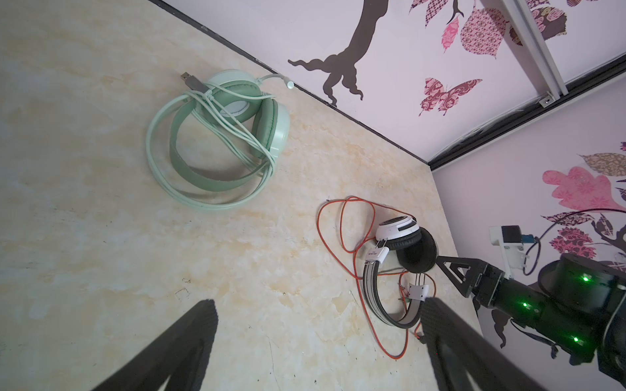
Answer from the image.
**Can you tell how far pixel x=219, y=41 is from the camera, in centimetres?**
Roughly 49.3 centimetres.

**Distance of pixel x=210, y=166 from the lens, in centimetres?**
About 36.8 centimetres.

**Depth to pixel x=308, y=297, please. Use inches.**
Looks like 15.1 inches.

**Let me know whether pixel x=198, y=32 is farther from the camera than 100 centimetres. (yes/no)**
No

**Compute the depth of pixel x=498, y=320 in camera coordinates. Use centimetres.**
70.2 centimetres from the camera.

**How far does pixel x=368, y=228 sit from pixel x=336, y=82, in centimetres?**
The distance is about 39.5 centimetres.

